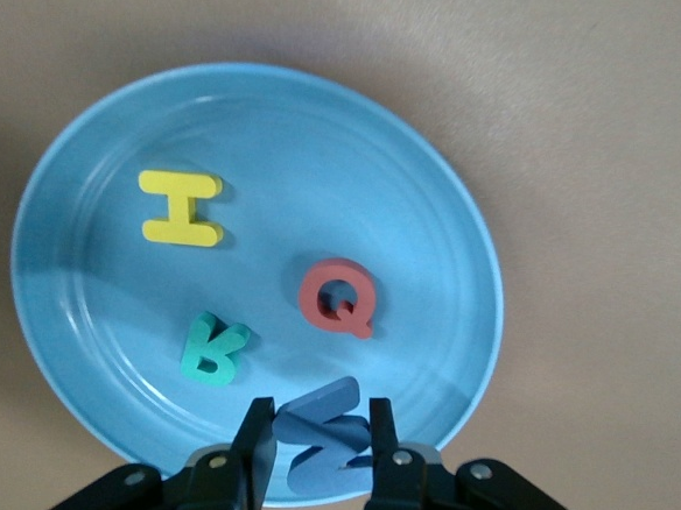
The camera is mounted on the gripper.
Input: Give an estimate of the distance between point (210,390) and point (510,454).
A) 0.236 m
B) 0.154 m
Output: B) 0.154 m
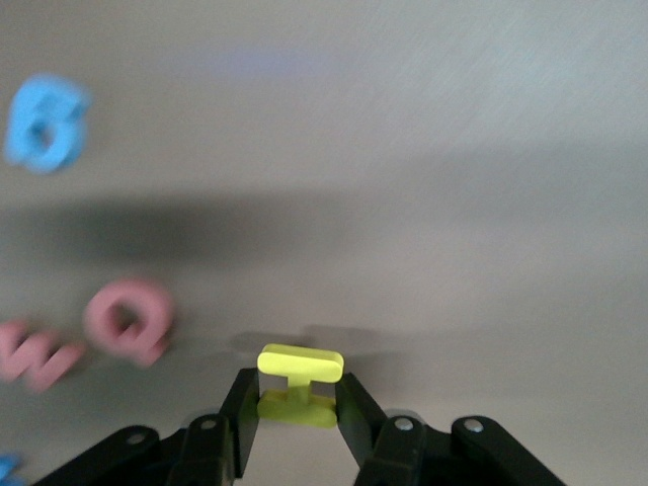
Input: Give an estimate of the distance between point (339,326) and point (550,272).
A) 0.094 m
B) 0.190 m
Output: A) 0.094 m
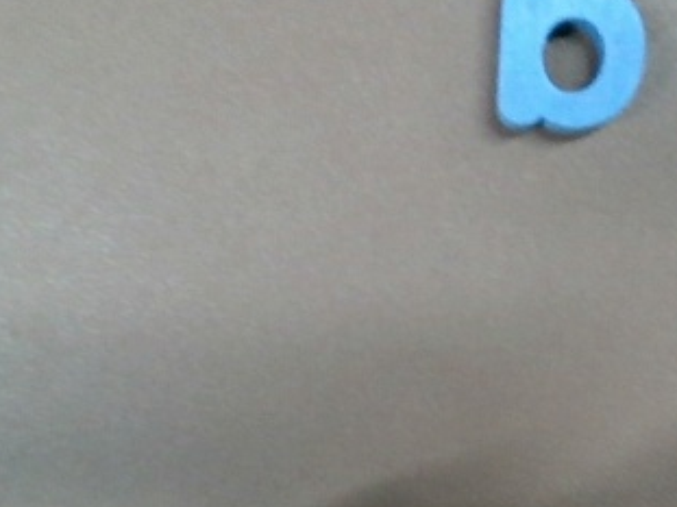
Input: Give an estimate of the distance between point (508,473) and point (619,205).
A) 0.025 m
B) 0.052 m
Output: B) 0.052 m
